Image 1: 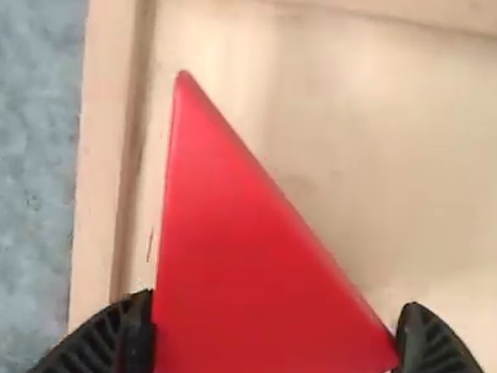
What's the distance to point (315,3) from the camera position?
0.121 m
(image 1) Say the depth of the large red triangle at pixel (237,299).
0.112 m
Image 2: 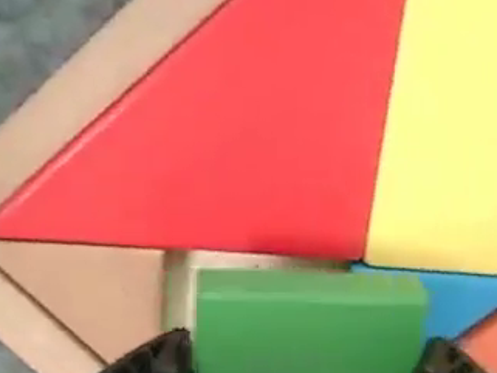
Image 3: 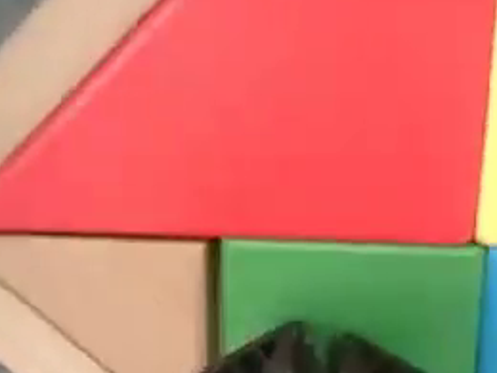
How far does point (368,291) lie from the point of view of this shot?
0.115 m
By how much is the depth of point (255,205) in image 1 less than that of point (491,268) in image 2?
0.021 m
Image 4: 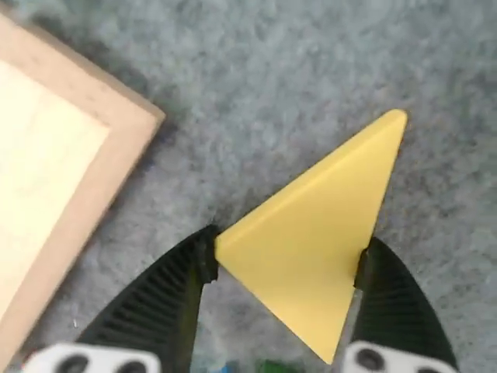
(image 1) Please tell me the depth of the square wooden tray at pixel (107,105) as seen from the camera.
0.129 m
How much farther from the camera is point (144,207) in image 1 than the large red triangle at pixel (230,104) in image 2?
0.025 m
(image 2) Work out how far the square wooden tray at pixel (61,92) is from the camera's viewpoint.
0.117 m
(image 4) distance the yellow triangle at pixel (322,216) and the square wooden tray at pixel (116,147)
0.064 m
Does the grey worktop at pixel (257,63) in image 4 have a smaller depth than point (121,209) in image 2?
yes
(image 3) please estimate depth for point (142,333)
0.123 m
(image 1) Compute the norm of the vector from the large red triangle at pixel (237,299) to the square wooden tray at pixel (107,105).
0.052 m
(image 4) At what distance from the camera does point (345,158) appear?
0.102 m
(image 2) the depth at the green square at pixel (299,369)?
0.114 m
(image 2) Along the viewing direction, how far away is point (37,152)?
0.120 m
